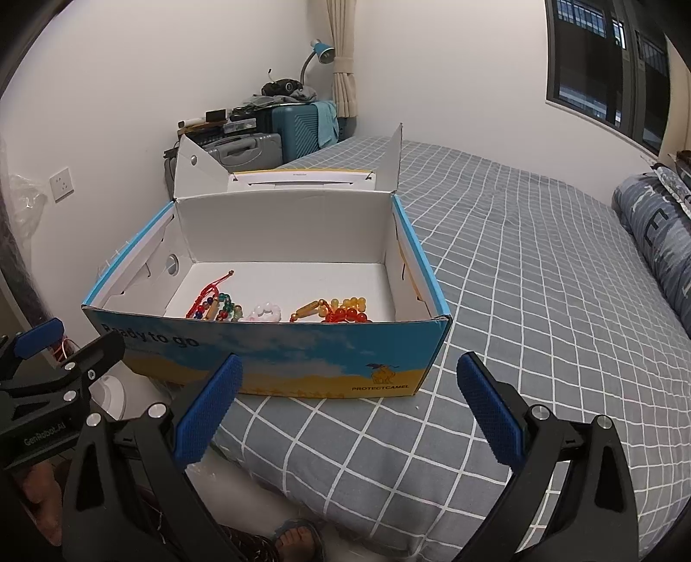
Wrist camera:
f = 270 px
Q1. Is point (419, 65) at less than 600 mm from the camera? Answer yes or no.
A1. No.

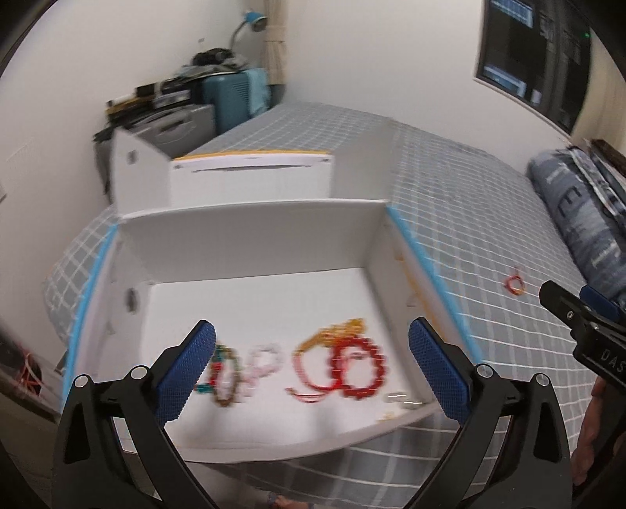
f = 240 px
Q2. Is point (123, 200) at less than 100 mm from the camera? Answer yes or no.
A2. No.

